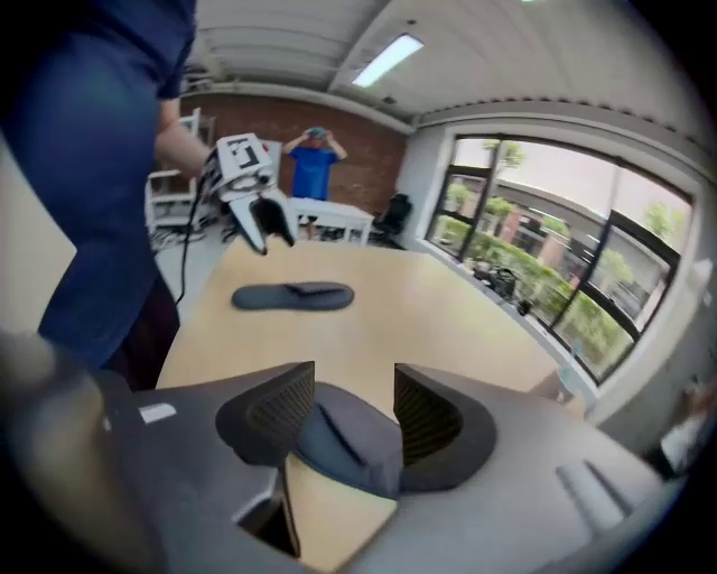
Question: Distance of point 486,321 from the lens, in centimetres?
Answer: 47.8 cm

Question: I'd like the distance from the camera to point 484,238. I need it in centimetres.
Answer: 214.2 cm

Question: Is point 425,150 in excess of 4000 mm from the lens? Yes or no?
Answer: no

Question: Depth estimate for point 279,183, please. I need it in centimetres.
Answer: 277.7 cm

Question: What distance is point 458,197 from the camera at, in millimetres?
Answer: 2444 mm

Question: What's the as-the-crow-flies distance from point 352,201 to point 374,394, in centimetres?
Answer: 371.5 cm

